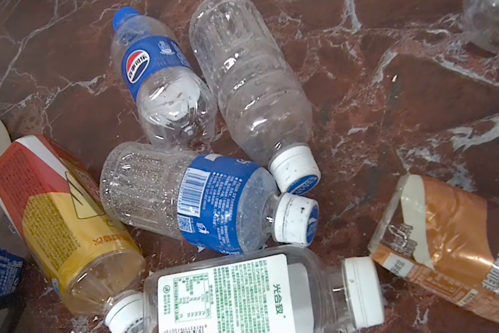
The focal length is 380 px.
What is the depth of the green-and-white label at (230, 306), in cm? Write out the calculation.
True span ≈ 9.1 cm
Endpoints: (158, 315), (291, 299)
Span in pixels = √((291 - 158)² + (315 - 299)²) = 134 px
Distance from the camera = focal length · true span / span in pixels = 380 · 9.1 / 134 = 25.8 cm
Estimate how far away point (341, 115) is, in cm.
30.8
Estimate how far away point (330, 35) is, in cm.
33.3
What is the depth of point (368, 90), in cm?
30.7
